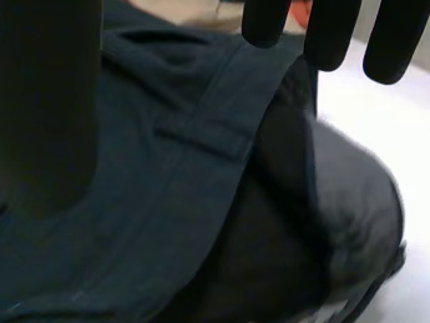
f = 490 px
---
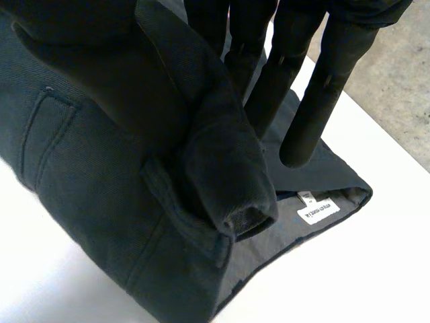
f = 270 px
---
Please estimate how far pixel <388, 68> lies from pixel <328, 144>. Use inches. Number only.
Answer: 10.5
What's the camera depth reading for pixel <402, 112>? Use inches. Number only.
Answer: 22.6
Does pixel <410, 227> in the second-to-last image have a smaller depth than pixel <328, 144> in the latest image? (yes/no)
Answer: Yes.
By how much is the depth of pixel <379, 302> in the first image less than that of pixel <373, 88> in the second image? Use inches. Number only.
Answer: 10.6
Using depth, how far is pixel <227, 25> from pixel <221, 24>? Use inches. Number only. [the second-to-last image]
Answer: 0.4
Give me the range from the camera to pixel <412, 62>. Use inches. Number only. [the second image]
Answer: 21.4
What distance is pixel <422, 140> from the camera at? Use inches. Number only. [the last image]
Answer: 22.1
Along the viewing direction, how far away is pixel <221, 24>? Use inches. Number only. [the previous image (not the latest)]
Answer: 20.9
